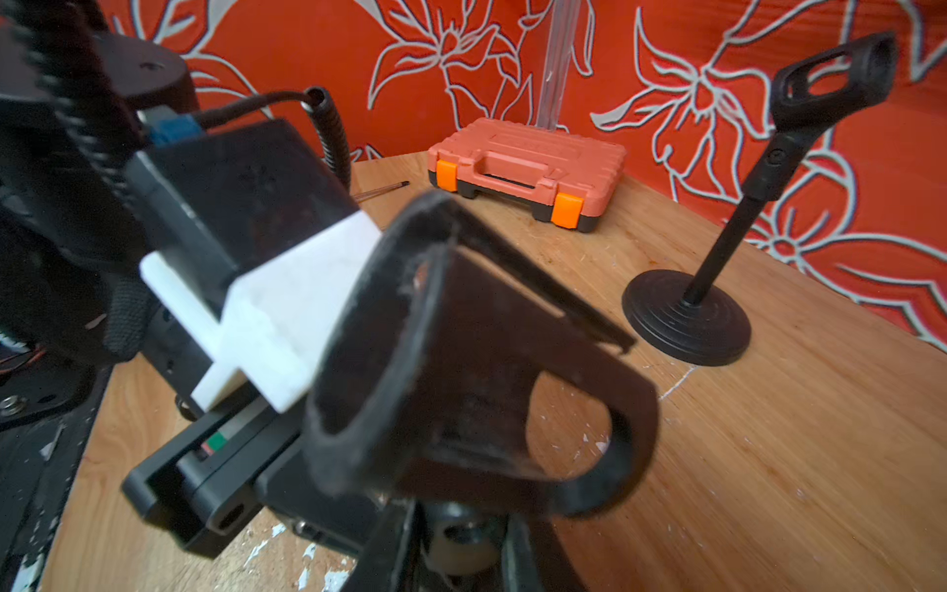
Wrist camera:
Along the gripper's forward direction, how far do the fingertips have left to the orange tool case at (528, 168)?
(1) 43.1 cm
(2) 77.1 cm
(1) 43.1 cm
In the camera on the hand, the orange tool case at (528, 168) is how much up or down from the gripper center line? In centimetres, please.
Up by 2.0 cm.
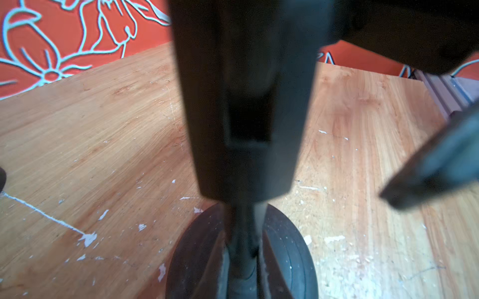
In the camera on the hand, the short pole at (243, 227) is how much up or down from the gripper center line?
(1) up by 3.4 cm
(2) down by 3.4 cm
(1) up by 3.4 cm
